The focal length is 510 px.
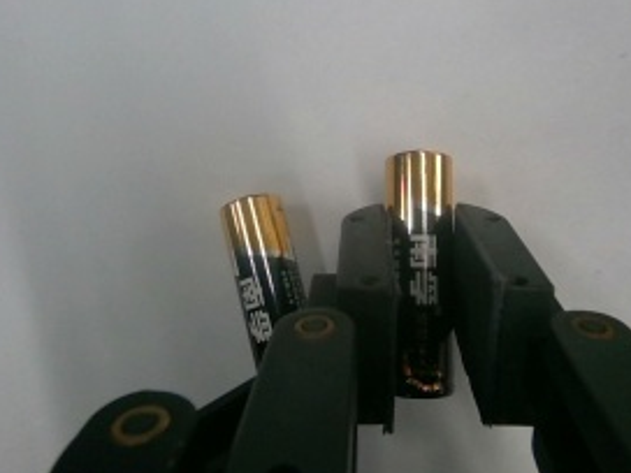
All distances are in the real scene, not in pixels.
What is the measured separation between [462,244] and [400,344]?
2.1 centimetres

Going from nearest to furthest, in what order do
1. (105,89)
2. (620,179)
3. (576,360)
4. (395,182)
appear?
(576,360) < (395,182) < (620,179) < (105,89)

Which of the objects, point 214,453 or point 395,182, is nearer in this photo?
point 214,453

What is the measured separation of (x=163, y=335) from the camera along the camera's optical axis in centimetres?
12.4

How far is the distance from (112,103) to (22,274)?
4.8 centimetres

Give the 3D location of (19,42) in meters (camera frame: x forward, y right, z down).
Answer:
(0.141, -0.077, -0.051)

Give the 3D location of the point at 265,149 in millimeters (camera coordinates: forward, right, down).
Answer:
(127, -12, -22)

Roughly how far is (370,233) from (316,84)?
0.055m

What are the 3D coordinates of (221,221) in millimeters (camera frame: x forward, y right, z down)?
(118, -21, -3)

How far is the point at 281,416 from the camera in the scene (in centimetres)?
5.5

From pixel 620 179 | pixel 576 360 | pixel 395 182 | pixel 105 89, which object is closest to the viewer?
pixel 576 360

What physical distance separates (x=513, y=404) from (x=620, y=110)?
0.278ft

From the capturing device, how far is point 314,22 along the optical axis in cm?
13.0

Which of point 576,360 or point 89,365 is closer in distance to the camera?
point 576,360

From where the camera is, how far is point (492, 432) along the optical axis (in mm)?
109

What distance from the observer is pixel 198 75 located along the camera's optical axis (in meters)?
0.132

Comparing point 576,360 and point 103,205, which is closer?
point 576,360

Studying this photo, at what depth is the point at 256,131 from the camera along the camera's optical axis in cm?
12.8

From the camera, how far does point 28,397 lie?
0.415ft

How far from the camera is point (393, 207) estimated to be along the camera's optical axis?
9.3cm

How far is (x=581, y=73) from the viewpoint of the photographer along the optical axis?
11.8cm

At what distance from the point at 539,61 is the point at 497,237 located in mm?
64

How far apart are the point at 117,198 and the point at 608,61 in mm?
127
